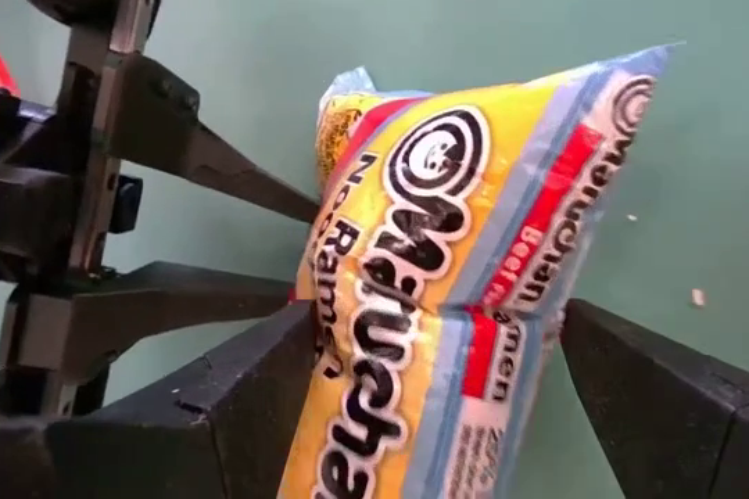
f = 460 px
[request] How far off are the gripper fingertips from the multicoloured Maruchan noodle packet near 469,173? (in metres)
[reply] 0.040
